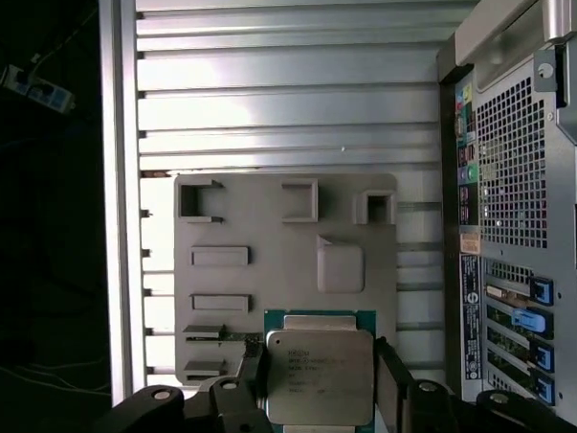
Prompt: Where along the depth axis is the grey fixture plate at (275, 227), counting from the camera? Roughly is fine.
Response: ~37 centimetres

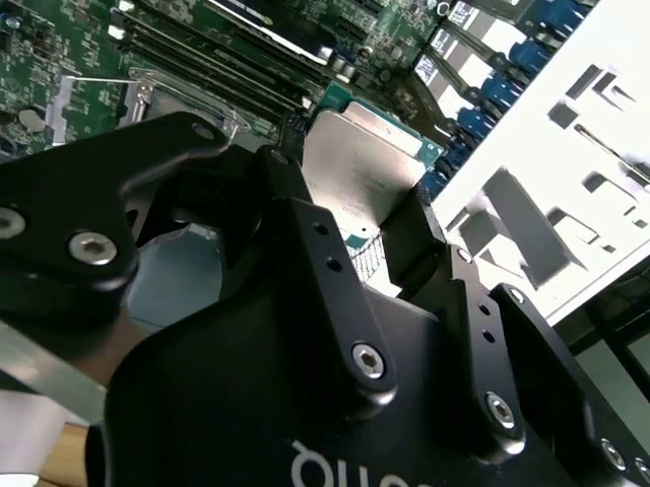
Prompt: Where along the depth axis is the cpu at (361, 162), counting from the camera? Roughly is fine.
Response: ~14 centimetres

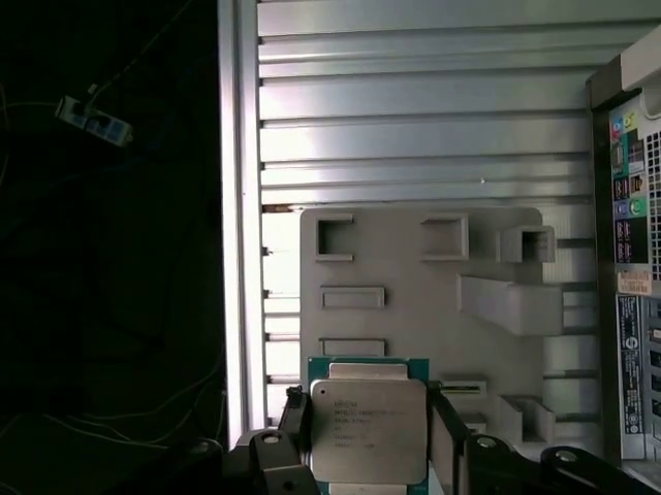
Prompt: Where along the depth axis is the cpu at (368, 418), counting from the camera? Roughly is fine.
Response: ~15 centimetres

